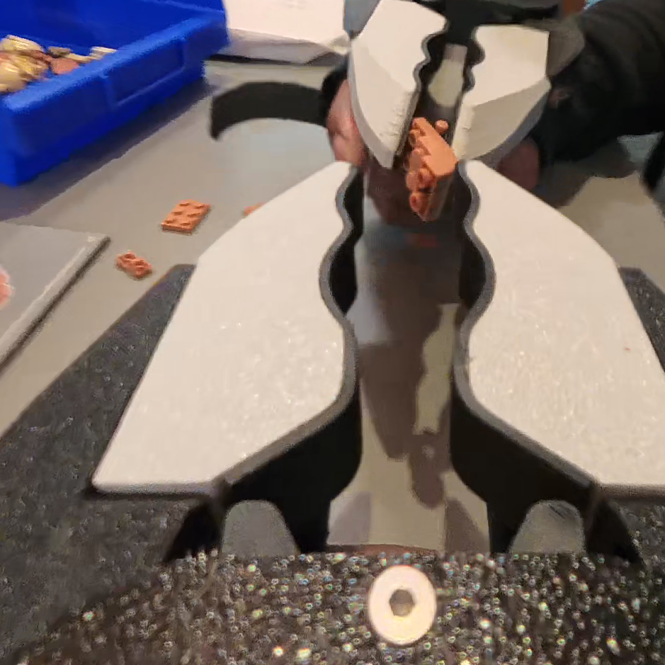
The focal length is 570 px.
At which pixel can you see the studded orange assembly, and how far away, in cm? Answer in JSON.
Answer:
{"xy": [426, 169], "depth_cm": 13.8}

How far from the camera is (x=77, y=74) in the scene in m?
0.309

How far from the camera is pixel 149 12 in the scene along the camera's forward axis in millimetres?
422

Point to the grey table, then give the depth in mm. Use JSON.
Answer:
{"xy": [62, 220], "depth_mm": 304}

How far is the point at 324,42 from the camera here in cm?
45.2

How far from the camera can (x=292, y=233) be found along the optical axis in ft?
0.331

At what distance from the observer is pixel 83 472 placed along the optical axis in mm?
72

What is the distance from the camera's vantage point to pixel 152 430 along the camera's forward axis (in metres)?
0.075

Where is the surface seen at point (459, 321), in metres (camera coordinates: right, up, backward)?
(0.059, 0.008, -0.258)

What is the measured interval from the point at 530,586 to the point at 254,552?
2.6cm

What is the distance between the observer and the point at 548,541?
0.196 ft

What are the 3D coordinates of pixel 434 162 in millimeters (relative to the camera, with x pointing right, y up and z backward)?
(26, 44, -138)

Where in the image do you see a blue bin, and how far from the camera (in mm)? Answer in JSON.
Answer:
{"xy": [62, 110], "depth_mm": 302}

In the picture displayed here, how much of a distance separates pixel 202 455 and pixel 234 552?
13 mm

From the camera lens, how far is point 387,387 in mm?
233
